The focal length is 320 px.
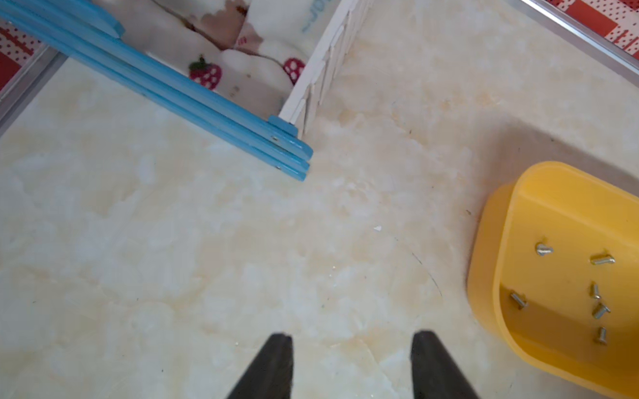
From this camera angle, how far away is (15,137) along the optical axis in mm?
295

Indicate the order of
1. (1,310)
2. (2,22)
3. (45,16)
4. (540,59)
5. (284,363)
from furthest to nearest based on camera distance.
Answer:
(540,59) → (2,22) → (1,310) → (45,16) → (284,363)

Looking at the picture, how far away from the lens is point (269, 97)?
26.7cm

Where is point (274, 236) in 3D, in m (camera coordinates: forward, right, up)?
(0.308, -0.039, -0.030)

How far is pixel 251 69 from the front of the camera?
0.271 metres

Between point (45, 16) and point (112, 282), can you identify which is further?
point (112, 282)

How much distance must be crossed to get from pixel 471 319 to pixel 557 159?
0.652ft

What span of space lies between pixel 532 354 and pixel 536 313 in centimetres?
6.6

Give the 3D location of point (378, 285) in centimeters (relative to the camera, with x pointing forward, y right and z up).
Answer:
(31.2, 5.8, -7.5)

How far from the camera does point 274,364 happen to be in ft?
0.279

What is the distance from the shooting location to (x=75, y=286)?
0.288 meters

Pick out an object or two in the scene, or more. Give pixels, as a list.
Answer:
- crate [181, 96]

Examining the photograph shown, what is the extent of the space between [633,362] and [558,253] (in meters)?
0.127

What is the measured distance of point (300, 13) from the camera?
27.1 centimetres

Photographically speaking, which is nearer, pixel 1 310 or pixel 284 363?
pixel 284 363

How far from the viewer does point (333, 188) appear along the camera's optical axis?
1.045 feet

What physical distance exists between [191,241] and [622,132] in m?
0.501

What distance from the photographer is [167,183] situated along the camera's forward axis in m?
0.304
